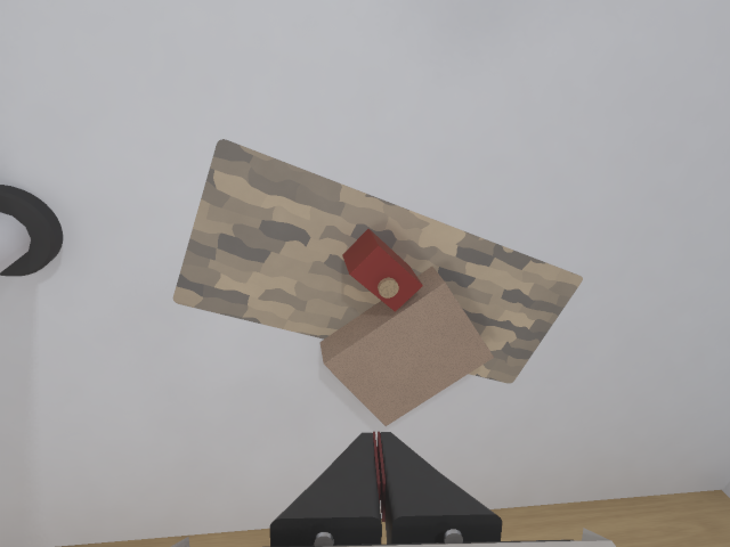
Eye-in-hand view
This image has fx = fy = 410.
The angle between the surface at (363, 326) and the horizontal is 90°.
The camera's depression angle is 61°.
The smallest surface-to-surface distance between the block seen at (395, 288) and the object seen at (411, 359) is 0.010 meters.
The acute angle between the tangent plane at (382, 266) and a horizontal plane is 0°.
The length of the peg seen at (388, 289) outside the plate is 0.006 meters.
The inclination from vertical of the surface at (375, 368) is 90°.
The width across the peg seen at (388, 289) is 0.023 meters.
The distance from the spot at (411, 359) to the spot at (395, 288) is 0.117 meters.
